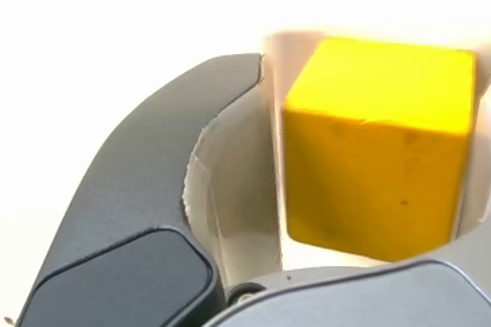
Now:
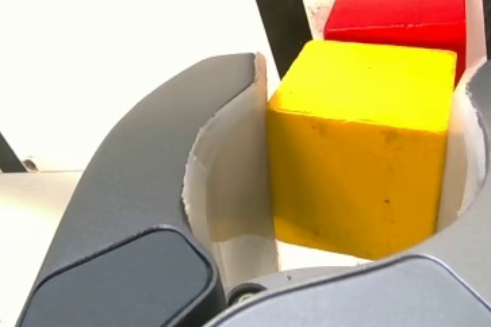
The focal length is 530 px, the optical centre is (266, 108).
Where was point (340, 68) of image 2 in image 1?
moved
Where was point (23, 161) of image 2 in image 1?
out of view
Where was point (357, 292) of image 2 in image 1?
on the gripper
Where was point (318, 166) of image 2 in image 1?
moved
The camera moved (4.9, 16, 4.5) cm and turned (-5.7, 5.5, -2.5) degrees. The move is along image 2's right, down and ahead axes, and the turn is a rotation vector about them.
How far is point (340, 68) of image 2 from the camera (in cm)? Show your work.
Same point in image 1: it moved, so can't triangulate
Depth by eye ≈ 13.0 cm
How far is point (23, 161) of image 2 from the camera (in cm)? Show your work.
Same point in image 1: out of view, so can't triangulate
Depth by eye ≈ 29.8 cm
